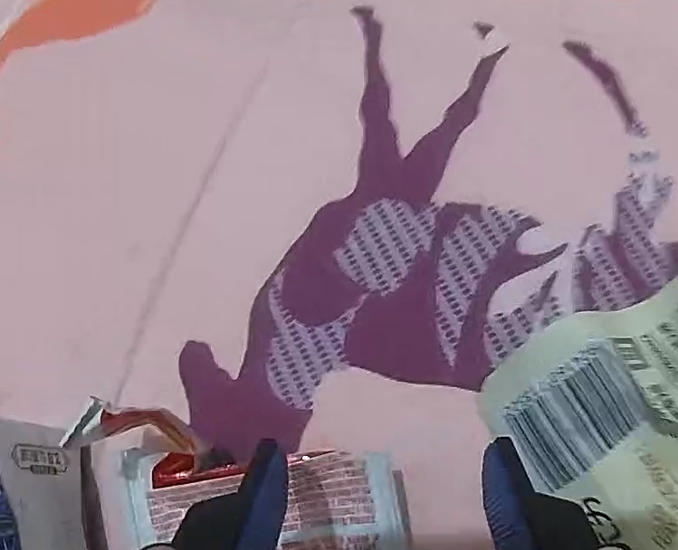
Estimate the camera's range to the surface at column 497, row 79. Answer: 0.181 meters.
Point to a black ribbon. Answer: Can't see any black ribbon.
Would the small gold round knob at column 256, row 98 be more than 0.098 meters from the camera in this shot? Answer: No small gold round knob visible.
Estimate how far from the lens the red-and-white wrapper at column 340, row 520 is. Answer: 0.144 meters.
